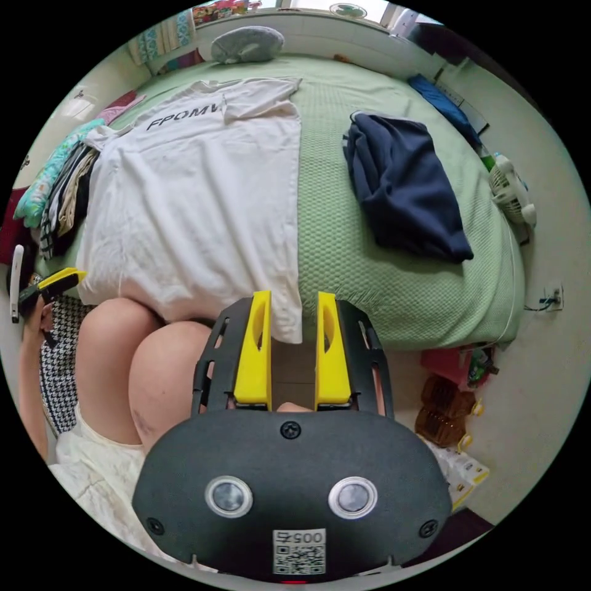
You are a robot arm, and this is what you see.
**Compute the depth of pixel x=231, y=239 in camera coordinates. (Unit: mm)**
204

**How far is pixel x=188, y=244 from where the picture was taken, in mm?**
202

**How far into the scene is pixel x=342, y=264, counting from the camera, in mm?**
210

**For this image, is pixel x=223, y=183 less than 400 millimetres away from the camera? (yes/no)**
Yes.

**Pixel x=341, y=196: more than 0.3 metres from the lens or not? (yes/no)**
No.

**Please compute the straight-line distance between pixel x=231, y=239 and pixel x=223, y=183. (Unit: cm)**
9.6

